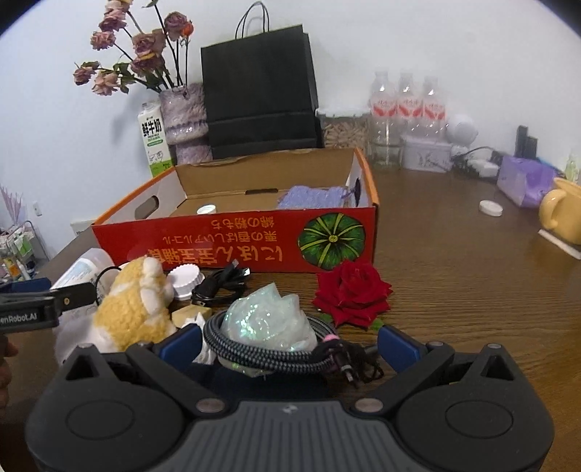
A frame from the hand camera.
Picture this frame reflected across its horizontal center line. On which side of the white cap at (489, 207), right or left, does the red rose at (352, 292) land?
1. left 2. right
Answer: 1.
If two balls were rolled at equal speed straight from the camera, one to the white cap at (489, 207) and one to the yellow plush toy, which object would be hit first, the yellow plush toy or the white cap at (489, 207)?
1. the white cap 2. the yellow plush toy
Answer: 2.
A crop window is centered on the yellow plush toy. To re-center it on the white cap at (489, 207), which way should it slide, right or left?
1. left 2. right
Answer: 2.
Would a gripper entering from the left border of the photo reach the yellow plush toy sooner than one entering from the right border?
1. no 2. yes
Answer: 2.
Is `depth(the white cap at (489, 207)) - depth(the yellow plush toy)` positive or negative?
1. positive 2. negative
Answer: 1.
